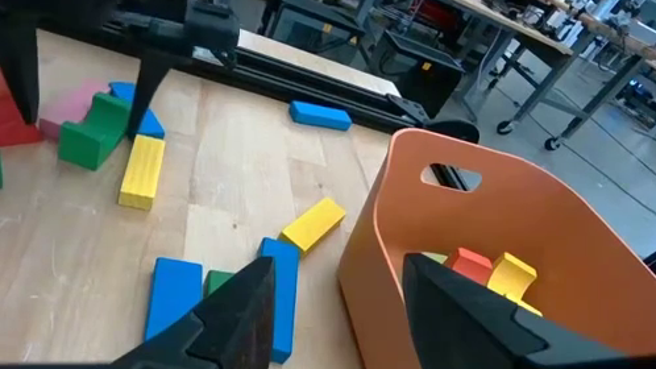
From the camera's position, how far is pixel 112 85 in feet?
1.175

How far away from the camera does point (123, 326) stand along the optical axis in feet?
0.750

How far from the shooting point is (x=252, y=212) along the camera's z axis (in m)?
0.345

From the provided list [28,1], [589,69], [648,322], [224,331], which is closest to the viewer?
[224,331]

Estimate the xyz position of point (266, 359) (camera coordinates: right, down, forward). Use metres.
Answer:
(-0.014, 0.040, 0.095)

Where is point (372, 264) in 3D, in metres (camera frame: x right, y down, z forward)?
(0.028, 0.051, 0.273)

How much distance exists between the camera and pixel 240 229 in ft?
1.067

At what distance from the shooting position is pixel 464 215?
35.8 centimetres

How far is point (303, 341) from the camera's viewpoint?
27.4cm

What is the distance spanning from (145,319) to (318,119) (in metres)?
0.313

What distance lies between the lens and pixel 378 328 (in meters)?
0.261

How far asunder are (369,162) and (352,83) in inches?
7.07

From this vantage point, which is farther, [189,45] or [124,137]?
[124,137]

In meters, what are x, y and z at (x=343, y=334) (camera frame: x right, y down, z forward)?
(0.010, 0.104, 0.293)

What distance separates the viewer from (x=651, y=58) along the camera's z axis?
322.3 cm

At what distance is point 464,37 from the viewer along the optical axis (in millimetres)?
3562

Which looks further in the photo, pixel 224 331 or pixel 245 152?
pixel 245 152

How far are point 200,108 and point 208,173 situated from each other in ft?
0.323

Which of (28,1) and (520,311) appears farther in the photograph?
(28,1)

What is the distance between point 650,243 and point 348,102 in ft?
10.081

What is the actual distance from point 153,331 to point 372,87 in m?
0.506

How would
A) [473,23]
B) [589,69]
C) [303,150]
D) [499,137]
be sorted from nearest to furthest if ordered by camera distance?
[303,150], [499,137], [473,23], [589,69]

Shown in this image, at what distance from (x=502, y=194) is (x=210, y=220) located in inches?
9.13
